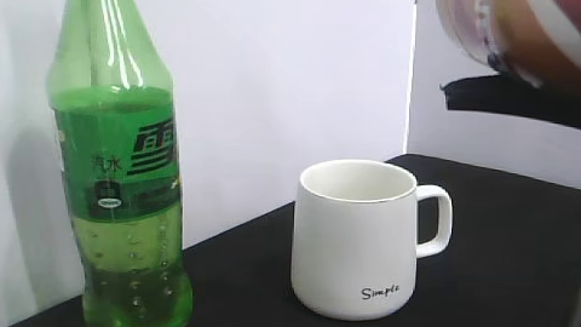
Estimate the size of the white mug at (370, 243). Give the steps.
True size ~ 12.2 cm
Opposite edges: (365, 320), (377, 161)
Size in pixels = sqrt((377 - 365)**2 + (320 - 161)**2) = 159 px
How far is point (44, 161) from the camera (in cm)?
37.8
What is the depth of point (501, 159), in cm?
72.4
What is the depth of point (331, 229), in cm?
39.1
